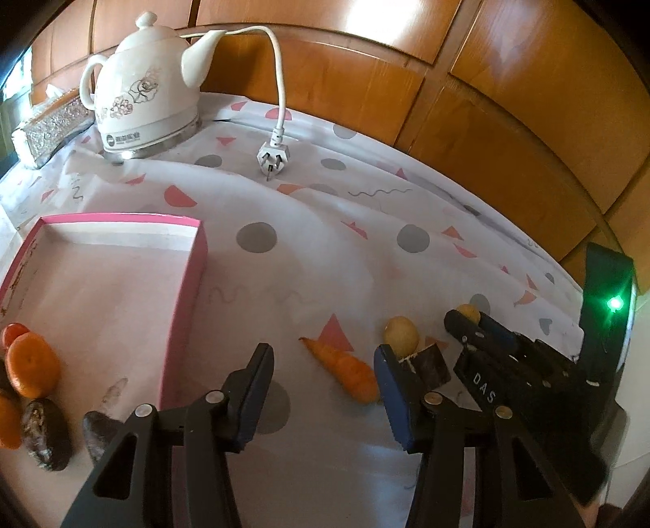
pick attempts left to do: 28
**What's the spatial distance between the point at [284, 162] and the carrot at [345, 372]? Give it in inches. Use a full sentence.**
In the real scene, the point at [284, 162] and the carrot at [345, 372] are separated by 8.0 inches, point to point.

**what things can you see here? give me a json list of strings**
["kettle", "power plug", "pink-rimmed box", "carrot", "patterned tablecloth", "black robot grippers", "wooden panels"]

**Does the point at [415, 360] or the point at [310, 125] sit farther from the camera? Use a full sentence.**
Comparing how far the point at [415, 360] and the point at [310, 125] are from the camera, the farther is the point at [310, 125].

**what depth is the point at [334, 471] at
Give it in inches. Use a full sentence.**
The camera's distance to the point at [334, 471] comes out to 4.3 inches.

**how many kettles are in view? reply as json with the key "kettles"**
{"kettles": 1}

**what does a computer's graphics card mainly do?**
It renders the images and video that get shown on the screen.

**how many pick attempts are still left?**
There are 28 pick attempts left.

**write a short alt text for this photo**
A robot's black grippers reach over a patterned tablecloth with some produce, a shallow box and a white kettle on it.

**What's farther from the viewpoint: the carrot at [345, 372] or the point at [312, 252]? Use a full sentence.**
Of the carrot at [345, 372] and the point at [312, 252], the one farther from the camera is the point at [312, 252].

